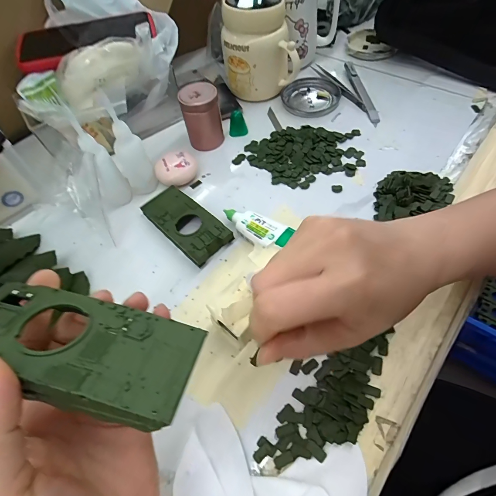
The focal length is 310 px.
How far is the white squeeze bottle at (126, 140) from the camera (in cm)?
32.8
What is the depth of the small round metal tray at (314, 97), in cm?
43.4
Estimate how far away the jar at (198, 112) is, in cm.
37.5
